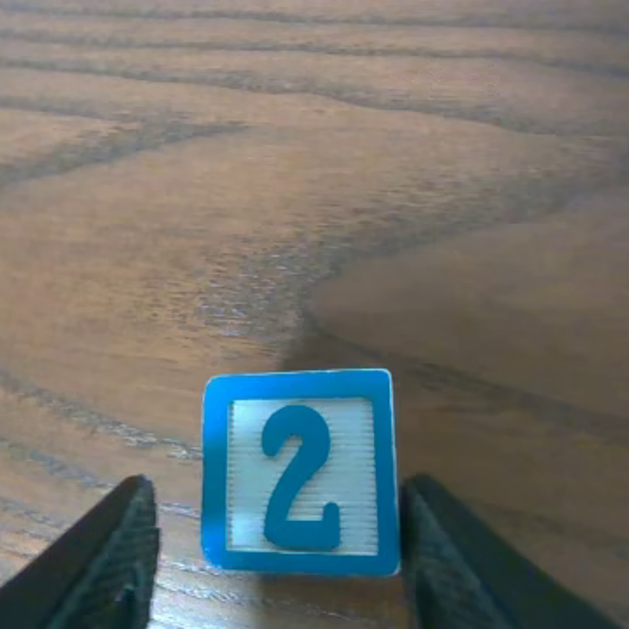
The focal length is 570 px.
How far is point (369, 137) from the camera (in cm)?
13.0
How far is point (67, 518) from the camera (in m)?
0.123
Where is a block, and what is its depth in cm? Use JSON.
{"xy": [297, 425], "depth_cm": 8.5}
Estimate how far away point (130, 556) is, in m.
0.083
